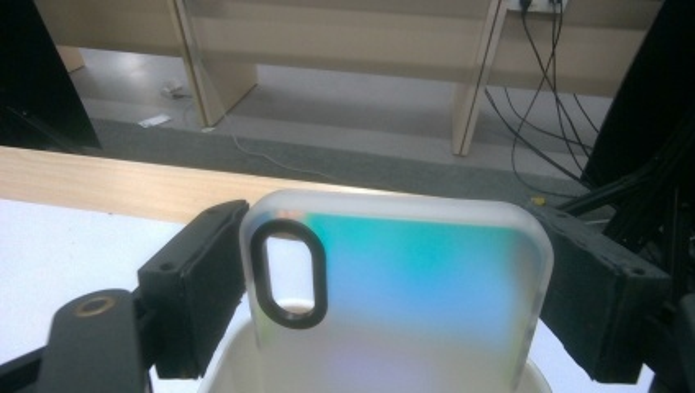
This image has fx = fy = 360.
(1) what is distance of the translucent phone case seen at (410,277) to the camera
Solution: 2.9 inches
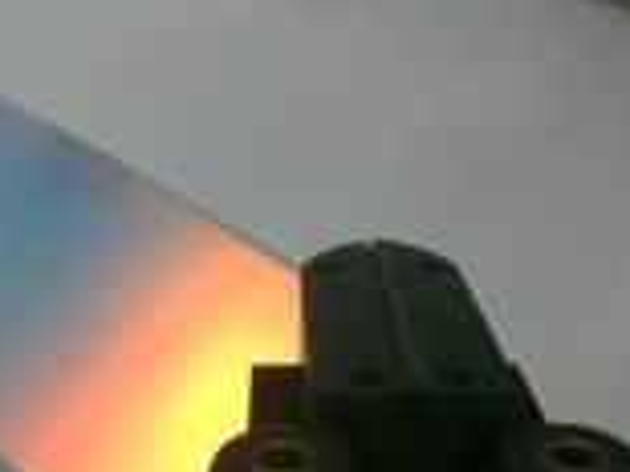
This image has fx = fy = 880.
(2) what is distance of the surface at (95,457) to the camera
Solution: 6.9 inches
